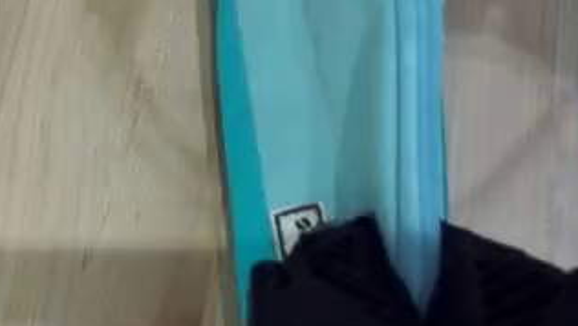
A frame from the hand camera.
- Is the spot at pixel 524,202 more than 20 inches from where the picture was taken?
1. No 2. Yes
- 1.
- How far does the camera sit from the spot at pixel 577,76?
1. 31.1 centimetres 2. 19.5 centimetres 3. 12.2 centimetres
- 1.
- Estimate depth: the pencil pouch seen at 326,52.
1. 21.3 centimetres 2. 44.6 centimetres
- 1.
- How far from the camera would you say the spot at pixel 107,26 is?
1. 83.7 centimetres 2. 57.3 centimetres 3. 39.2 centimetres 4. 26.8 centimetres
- 4.
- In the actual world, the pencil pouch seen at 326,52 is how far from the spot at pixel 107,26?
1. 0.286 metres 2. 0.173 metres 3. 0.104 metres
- 3.
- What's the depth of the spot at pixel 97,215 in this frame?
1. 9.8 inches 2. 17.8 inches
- 1.
